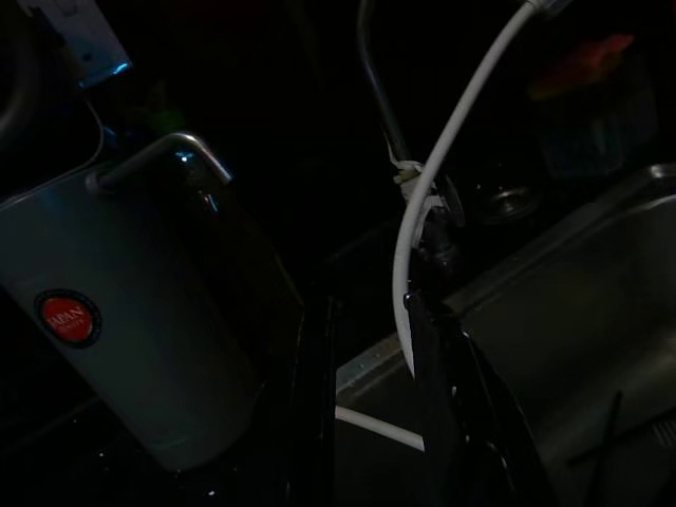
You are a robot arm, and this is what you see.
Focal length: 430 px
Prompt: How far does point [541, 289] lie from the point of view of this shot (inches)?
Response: Approx. 18.1 in

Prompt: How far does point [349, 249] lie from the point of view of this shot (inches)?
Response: Approx. 20.0 in

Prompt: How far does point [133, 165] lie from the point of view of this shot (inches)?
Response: Approx. 10.7 in

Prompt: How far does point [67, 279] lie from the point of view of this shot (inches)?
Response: Approx. 11.6 in

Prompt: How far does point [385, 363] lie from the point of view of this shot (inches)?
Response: Approx. 16.5 in

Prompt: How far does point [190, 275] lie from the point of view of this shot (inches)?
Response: Approx. 14.0 in

